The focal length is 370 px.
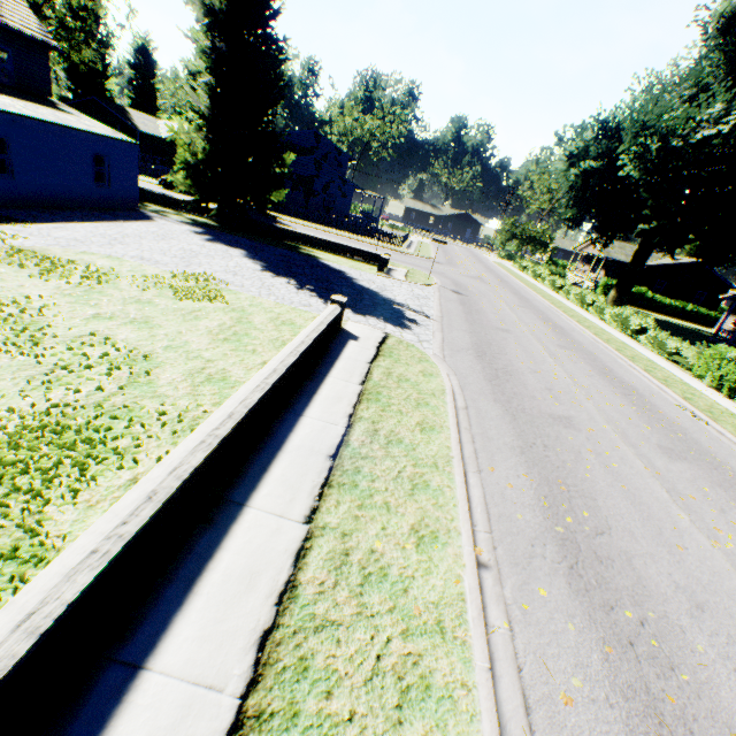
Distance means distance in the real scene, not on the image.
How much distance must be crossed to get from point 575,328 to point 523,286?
14.3 metres

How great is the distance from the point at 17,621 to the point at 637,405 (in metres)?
14.4

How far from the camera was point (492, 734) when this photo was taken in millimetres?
3059

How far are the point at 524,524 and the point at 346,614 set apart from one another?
3235mm

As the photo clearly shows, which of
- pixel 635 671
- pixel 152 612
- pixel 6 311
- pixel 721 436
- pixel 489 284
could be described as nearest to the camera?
pixel 152 612

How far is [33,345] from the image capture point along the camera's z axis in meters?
6.64

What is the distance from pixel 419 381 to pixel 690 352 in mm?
17530

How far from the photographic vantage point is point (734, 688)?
4039 mm

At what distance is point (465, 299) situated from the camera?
69.3ft

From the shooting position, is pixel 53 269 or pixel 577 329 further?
pixel 577 329

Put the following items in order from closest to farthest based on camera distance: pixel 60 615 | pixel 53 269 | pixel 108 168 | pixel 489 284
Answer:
pixel 60 615 → pixel 53 269 → pixel 108 168 → pixel 489 284

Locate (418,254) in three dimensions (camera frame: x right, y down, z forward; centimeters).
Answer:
(494, -1120, 3638)

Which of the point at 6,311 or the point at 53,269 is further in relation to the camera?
the point at 53,269

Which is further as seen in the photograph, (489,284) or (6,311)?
(489,284)

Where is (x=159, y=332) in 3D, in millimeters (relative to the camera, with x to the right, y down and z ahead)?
(-4697, -789, 8281)

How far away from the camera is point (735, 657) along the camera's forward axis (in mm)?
4391

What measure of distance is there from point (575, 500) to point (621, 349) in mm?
15918

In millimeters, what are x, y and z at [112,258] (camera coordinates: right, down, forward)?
(-8545, -3668, 12289)

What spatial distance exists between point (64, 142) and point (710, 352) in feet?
100

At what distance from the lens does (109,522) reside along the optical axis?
311cm

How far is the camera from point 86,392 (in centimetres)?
585

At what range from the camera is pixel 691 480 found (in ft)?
26.7

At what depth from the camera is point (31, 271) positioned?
962 centimetres
